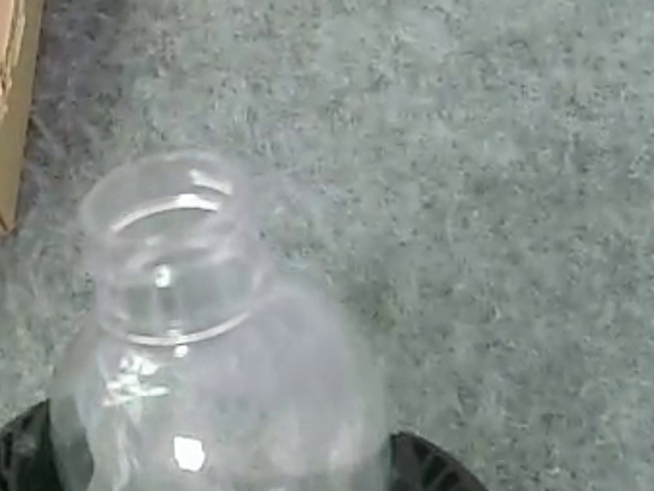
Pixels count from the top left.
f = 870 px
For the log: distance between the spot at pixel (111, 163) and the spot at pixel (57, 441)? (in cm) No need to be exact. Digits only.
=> 14
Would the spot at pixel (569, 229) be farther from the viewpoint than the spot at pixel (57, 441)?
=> Yes
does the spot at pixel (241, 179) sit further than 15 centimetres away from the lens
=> Yes
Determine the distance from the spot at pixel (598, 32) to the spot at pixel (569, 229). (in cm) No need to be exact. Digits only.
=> 7
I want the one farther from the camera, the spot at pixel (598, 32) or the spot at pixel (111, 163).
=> spot at pixel (598, 32)
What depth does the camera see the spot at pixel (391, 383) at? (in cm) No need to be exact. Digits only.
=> 25
